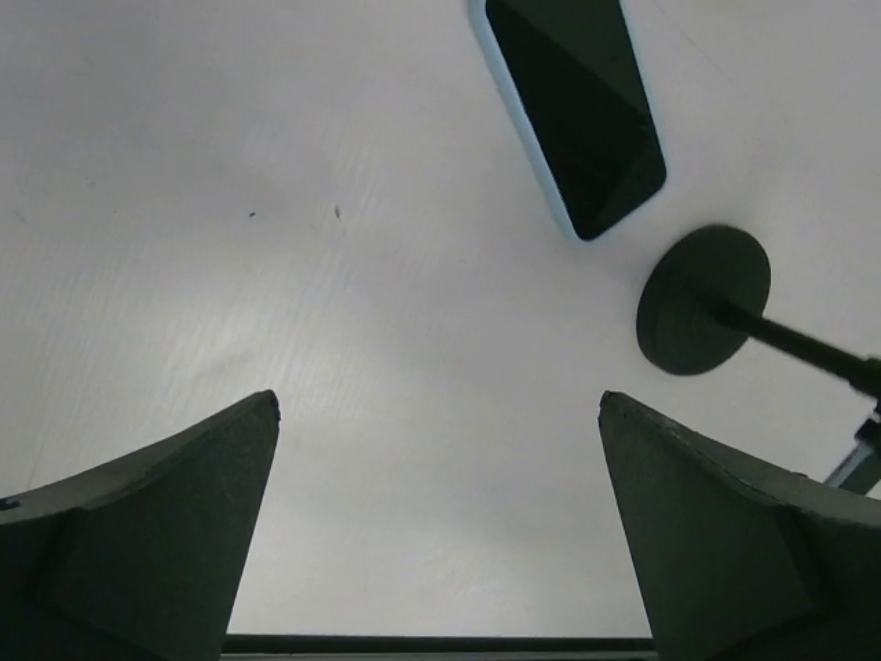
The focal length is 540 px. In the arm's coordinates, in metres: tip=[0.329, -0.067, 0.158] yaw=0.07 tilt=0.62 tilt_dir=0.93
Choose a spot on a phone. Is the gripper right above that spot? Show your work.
Phone: at (560, 58)
Where the gripper would land: (317, 262)
Gap right in the image ≈ 0.132 m
Gap up in the image ≈ 0.094 m
Image right, in the arm's axes = (cos(yaw), sin(yaw)) = (cos(0.07), sin(0.07)) = (0.998, 0.070)
Image up, in the arm's axes = (-sin(yaw), cos(yaw)) = (-0.070, 0.998)
Move = gap right × image right + gap up × image up = 0.132 × (0.998, 0.070) + 0.094 × (-0.070, 0.998) = (0.125, 0.103) m
Target = tip + move = (0.329, -0.067) + (0.125, 0.103) = (0.454, 0.036) m
Distance to move = √(0.125² + 0.103²) = 0.162 m
Lined up (within 0.02 m)? 0.162 ≥ 0.02, so no
